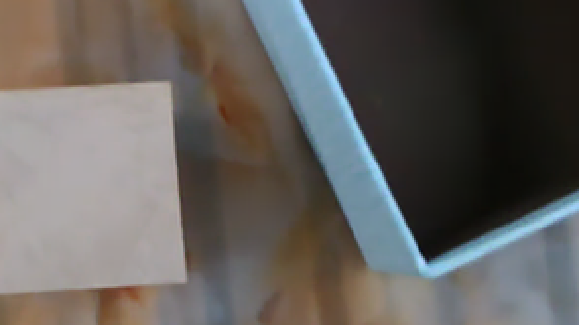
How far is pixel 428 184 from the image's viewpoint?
11.72 inches

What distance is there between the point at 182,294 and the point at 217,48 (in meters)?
0.087

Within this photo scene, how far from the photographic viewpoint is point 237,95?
1.036ft

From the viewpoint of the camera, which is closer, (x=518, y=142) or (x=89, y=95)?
(x=89, y=95)

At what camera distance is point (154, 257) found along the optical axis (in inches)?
9.80

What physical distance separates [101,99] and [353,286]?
0.116m

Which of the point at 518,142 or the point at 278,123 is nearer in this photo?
the point at 518,142

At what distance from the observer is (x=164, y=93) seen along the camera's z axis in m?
0.254

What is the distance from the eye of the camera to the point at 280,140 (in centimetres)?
31.6

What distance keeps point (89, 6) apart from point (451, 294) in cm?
16.2

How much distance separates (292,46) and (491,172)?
7.7 cm

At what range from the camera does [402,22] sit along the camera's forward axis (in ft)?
0.985

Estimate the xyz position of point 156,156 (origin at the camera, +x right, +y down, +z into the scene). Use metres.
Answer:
(-0.038, -0.002, 0.252)

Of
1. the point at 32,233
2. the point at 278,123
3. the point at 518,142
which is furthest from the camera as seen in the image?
the point at 278,123

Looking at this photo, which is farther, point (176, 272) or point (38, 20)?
point (38, 20)

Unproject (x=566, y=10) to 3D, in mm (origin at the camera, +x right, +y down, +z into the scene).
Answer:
(82, -45, 288)

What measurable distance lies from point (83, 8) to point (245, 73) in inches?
2.42

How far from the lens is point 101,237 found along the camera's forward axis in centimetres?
24.8

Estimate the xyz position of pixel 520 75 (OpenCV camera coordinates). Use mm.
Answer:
(72, -26, 295)

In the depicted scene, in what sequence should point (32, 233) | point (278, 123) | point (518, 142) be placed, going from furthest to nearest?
point (278, 123) > point (518, 142) > point (32, 233)

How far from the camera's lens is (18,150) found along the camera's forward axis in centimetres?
24.7

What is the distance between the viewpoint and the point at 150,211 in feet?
0.821

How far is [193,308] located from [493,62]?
0.416 feet
